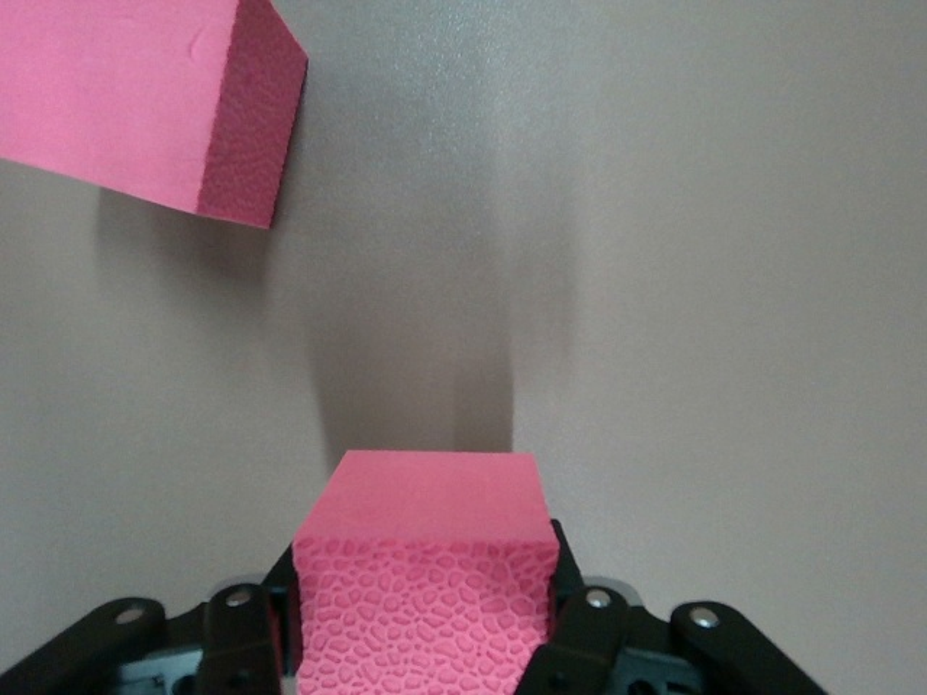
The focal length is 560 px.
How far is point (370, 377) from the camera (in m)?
0.202
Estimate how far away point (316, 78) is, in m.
0.186
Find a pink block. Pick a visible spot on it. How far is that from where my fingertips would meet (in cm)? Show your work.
Where the fingertips would meet: pixel (432, 566), depth ≈ 16.4 cm
Pink block: pixel (426, 550), depth ≈ 12.1 cm
Ahead = object depth - fingertip depth = 12.1 - 16.4 = -4.3 cm
Right of the fingertips ≈ 0.1 cm
Down from the fingertips ≈ -2.0 cm
Distance = √(ahead² + right² + down²) = √((-4.3)² + 0.1² + (-2.0)²) = 4.7 cm
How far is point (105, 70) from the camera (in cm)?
12.8
